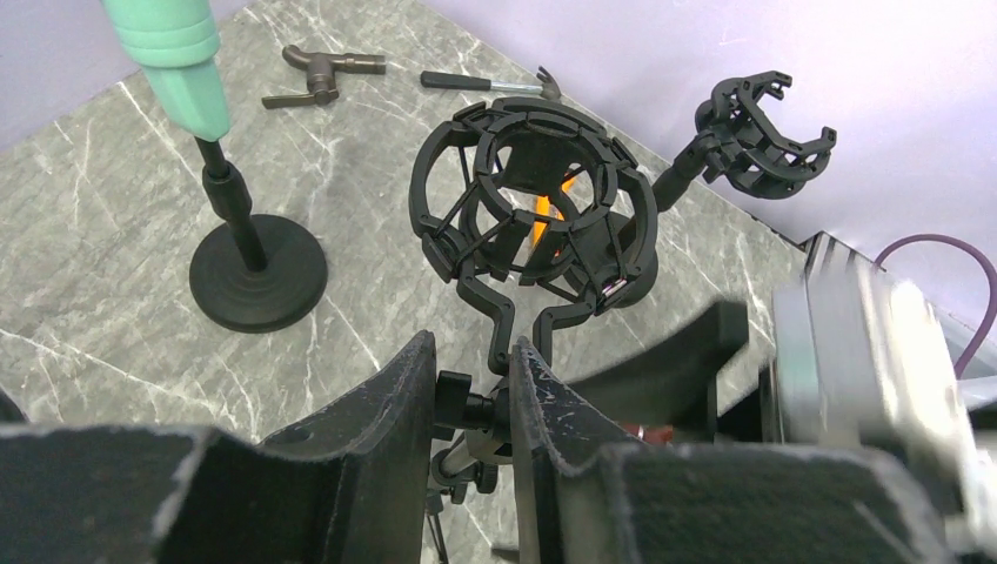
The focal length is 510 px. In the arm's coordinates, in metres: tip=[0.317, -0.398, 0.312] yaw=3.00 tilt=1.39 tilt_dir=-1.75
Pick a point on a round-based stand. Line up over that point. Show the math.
Round-based stand: at (254, 302)
Going straight down, the gripper lands at: (402, 480)
Offset right in the image ≈ -0.135 m
Offset up in the image ≈ 0.128 m
Image right, in the arm's axes = (cos(yaw), sin(yaw)) = (cos(3.00), sin(3.00)) = (-0.990, 0.141)
Image up, in the arm's axes = (-sin(yaw), cos(yaw)) = (-0.141, -0.990)
Move = offset right · image right + offset up · image up = -0.135 · (-0.990, 0.141) + 0.128 · (-0.141, -0.990) = (0.116, -0.146) m
Goal = tip + move = (0.317, -0.398) + (0.116, -0.146) = (0.433, -0.544) m
Length of the move = √(0.116² + (-0.146)²) = 0.186 m
Already lined up (within 0.02 m)? 0.186 ≥ 0.02, so no
